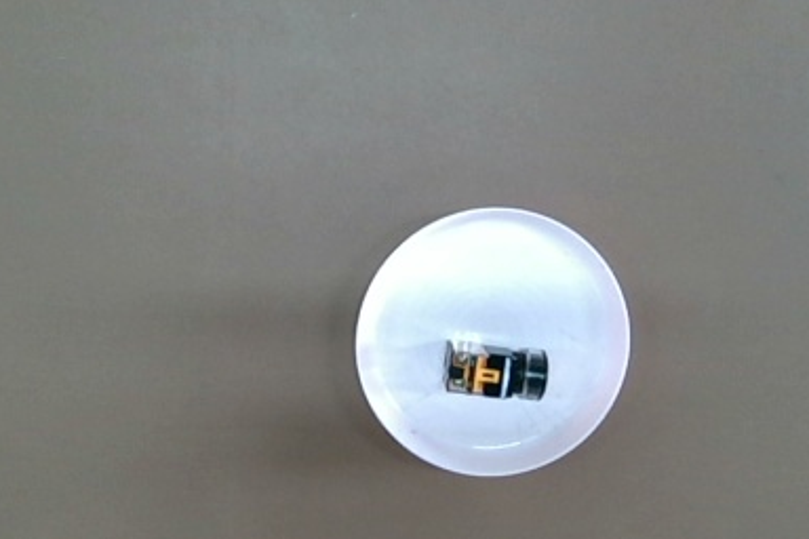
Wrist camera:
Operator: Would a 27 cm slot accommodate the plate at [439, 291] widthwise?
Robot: yes
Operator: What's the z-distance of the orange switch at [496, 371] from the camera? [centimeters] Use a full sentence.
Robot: Looking through the camera, the orange switch at [496, 371] is about 53.6 cm away.
